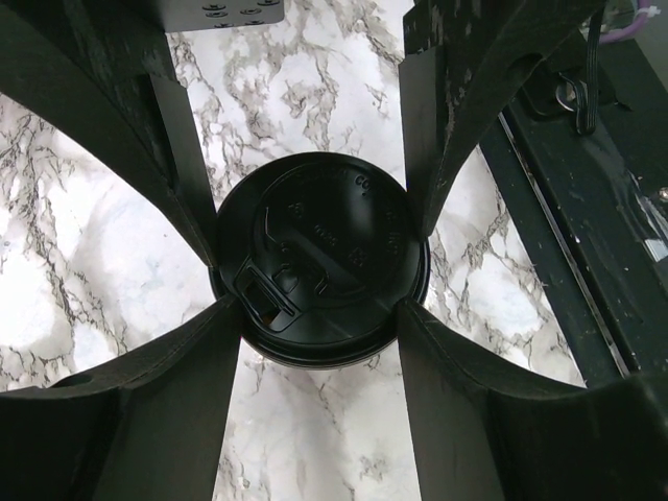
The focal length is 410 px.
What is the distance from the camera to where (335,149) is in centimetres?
30.4

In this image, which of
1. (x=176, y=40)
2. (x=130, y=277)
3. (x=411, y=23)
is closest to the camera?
(x=411, y=23)

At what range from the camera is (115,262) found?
0.274m

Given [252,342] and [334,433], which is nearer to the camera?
[252,342]

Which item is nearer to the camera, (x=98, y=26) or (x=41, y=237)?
(x=98, y=26)

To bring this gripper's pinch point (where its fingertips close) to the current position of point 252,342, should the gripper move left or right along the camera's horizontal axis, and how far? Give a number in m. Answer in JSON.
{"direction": "left", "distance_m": 0.024}

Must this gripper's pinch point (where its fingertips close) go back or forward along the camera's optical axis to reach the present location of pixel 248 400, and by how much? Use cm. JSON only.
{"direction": "forward", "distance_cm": 9.9}

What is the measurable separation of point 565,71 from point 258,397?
13.02 inches

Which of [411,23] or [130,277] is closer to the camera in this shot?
[411,23]

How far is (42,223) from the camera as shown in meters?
0.282

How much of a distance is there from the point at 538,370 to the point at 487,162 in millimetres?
151

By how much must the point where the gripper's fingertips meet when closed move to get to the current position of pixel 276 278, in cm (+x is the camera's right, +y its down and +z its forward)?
(-1.6, -1.0, 0.0)

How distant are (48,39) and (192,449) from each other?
8.7cm

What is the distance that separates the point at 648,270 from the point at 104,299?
36.8 centimetres

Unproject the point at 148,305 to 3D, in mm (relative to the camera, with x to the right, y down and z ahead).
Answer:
(-123, 32, 265)

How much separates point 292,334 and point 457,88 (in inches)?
3.63

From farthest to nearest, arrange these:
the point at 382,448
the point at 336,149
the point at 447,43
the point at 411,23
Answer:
the point at 336,149, the point at 382,448, the point at 411,23, the point at 447,43

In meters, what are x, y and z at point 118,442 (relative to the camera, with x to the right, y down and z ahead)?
(-0.034, 0.029, 0.064)

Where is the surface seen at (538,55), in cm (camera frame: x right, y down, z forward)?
(4.4, -4.4, 8.8)

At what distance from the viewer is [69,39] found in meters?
0.068

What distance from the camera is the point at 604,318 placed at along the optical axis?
0.898 ft

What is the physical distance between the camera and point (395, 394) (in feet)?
0.821

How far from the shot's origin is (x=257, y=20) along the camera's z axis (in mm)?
132

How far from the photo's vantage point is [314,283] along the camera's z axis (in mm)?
149

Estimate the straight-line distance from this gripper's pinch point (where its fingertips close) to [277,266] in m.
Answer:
0.021

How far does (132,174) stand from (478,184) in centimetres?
24.9

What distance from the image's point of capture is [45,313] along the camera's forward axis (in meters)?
0.262
